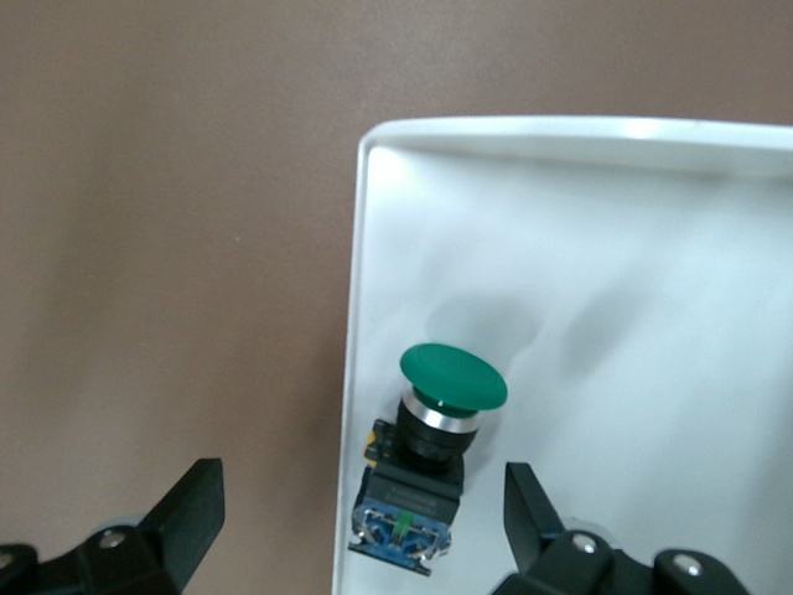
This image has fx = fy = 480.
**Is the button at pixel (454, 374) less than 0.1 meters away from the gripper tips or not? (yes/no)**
yes

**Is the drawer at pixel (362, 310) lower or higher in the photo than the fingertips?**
higher

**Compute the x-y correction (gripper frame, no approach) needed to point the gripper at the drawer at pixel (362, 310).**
left 0.003 meters / up 0.053 meters

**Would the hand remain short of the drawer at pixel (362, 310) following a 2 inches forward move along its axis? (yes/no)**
no

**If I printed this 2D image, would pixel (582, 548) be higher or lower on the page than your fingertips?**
lower

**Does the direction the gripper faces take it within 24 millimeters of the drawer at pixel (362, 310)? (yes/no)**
no

